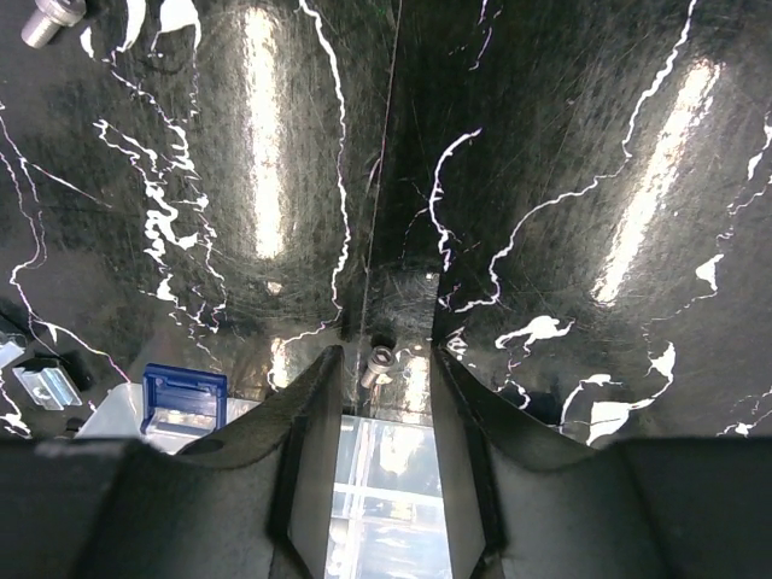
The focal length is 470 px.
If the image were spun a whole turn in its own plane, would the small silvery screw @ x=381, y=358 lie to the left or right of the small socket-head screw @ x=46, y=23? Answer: right
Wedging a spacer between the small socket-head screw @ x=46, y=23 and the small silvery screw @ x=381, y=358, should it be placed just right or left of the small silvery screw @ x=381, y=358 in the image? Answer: left
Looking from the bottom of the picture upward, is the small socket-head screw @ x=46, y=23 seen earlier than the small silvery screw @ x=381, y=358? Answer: no
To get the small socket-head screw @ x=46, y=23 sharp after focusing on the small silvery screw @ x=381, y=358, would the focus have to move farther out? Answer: no
